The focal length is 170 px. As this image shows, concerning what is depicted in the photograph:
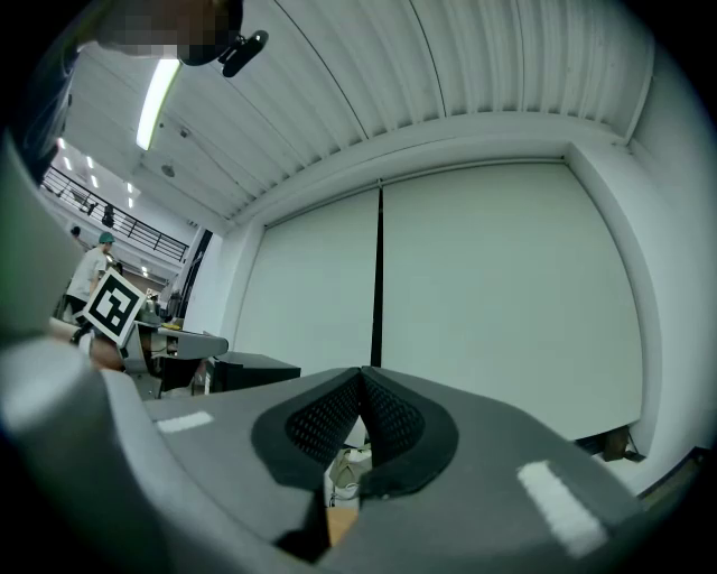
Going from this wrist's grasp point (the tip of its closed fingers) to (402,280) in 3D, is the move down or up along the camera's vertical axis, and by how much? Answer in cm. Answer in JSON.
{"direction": "up", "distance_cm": 6.7}

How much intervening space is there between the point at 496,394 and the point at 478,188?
4.466 ft

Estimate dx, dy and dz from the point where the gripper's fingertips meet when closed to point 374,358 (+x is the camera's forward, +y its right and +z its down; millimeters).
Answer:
(918, 102, 427)

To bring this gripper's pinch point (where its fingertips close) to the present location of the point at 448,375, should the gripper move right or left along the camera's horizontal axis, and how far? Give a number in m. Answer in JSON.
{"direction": "right", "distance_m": 0.498}

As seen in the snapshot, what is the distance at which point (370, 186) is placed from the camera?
150.0 centimetres

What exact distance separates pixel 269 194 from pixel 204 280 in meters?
2.12

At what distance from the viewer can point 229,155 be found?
1425mm

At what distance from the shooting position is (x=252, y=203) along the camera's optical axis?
2.15m

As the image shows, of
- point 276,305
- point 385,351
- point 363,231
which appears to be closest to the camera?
point 385,351

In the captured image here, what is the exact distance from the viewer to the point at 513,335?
0.70 m

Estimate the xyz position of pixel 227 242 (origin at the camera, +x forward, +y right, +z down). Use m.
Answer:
(2.390, -2.215, -0.675)

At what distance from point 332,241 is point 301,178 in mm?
906

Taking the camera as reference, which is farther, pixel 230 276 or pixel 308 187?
pixel 230 276

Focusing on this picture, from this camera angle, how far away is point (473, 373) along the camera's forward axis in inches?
29.42

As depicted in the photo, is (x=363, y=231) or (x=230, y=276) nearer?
(x=363, y=231)

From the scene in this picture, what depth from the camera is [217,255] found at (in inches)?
97.98

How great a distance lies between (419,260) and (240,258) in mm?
2134

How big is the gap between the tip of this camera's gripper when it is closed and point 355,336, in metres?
1.04

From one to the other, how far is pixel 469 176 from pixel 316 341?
5.859ft

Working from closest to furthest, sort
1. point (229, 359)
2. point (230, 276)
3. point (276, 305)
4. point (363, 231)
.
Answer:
1. point (229, 359)
2. point (363, 231)
3. point (276, 305)
4. point (230, 276)

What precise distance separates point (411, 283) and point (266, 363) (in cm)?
94.1

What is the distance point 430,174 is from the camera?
4.178 feet

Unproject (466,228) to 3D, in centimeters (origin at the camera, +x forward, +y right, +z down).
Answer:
(100.1, 71.6, -36.8)

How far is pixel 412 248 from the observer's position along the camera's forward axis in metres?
1.15

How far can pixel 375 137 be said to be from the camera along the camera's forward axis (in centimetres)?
130.1

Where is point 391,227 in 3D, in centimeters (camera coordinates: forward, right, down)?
(128.9, 25.0, -44.1)

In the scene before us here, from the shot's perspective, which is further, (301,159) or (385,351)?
(301,159)
